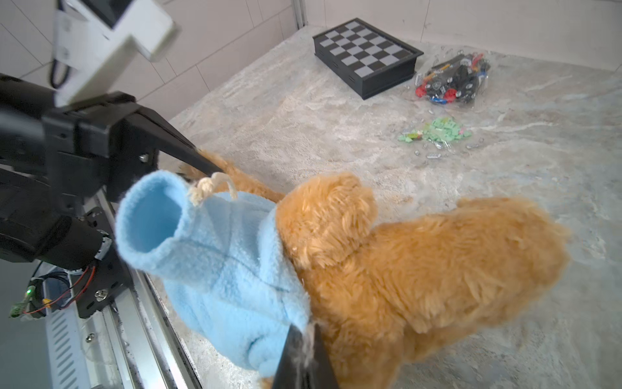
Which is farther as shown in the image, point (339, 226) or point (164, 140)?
point (164, 140)

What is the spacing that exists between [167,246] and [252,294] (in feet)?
0.12

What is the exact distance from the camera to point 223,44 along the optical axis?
62.3 cm

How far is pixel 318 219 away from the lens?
10.2cm

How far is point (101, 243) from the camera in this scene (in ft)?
1.13

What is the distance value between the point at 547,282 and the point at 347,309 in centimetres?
10.1

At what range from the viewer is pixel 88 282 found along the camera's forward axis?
318 mm

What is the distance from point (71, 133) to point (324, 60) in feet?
1.80

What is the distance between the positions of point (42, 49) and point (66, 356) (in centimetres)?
52.2

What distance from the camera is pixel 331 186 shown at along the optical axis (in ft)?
0.34

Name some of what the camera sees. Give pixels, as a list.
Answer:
- drawcord (209,187)
- teddy bear (437,269)

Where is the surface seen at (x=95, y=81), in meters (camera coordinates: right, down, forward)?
(-0.132, -0.078, 0.142)

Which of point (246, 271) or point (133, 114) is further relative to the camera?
point (133, 114)

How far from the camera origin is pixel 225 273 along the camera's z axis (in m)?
0.09

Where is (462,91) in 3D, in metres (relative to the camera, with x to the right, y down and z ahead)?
(0.270, -0.184, 0.363)

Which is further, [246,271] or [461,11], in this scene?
[461,11]

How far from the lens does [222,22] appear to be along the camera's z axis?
0.60 meters

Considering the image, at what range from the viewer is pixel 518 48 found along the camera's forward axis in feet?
1.40
